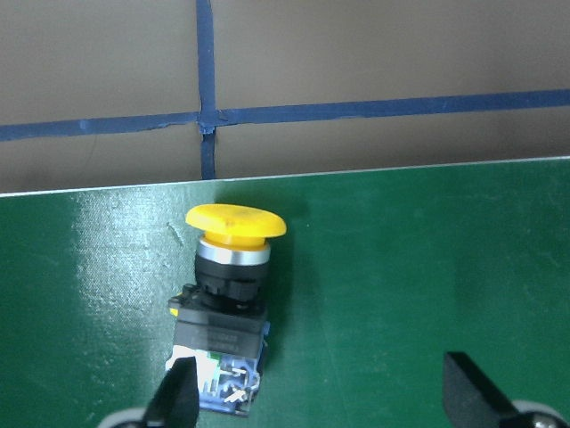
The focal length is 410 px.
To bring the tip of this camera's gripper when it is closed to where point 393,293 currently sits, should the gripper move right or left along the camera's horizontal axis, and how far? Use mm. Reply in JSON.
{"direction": "right", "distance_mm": 35}

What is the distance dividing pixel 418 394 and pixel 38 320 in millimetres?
175

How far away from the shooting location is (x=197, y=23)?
256 mm

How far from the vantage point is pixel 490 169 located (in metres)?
0.180

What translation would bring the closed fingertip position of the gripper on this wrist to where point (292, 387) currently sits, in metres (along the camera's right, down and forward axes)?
(-0.009, 0.019, 0.022)

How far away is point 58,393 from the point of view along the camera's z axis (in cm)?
19.0

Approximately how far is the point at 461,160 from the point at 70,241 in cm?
21.8

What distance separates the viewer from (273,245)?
186mm

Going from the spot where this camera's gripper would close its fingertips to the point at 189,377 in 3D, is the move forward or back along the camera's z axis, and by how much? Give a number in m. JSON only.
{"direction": "back", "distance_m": 0.025}

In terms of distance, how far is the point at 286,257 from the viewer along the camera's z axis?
186 mm

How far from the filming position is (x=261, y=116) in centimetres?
25.4

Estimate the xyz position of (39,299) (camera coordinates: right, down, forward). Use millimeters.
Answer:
(-115, 39, 192)

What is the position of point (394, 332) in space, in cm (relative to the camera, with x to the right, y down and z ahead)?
(4.7, 5.1, 18.0)

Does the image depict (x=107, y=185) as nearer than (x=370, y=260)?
No

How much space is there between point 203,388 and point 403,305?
0.300 feet

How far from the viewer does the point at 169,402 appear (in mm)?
115

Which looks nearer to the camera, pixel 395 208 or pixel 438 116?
pixel 395 208

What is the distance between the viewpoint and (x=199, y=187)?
7.41 inches

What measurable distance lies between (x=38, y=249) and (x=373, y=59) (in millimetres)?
209

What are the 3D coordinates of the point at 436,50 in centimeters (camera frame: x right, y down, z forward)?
(9.0, -9.8, 24.9)

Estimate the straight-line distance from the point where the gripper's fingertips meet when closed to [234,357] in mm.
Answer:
34

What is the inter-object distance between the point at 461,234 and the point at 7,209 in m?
0.207

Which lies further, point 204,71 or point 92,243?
point 204,71

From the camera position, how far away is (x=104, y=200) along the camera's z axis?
0.190 metres
